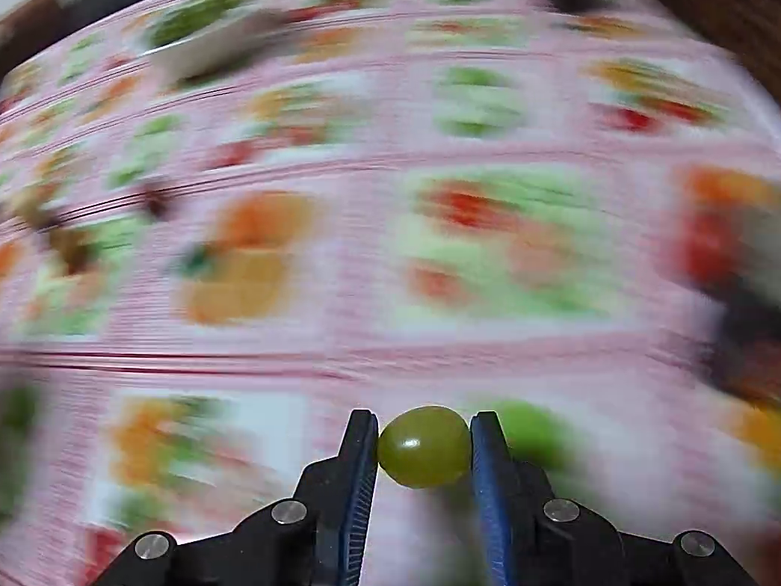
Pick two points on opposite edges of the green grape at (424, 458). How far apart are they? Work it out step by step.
Physical size ≈ 2.3 cm
Edges: (424, 406), (424, 489)
Size in the image = 489 - 406 = 83 px
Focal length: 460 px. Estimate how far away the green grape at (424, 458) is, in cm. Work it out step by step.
Depth = focal length * physical size / size in the image = 460 * 2.3 / 83 = 12.7 cm
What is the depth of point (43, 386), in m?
0.180
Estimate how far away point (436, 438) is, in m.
0.118
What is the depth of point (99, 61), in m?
0.413
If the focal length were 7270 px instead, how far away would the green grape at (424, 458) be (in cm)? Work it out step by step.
Depth = focal length * physical size / size in the image = 7270 * 2.3 / 83 = 201.5 cm
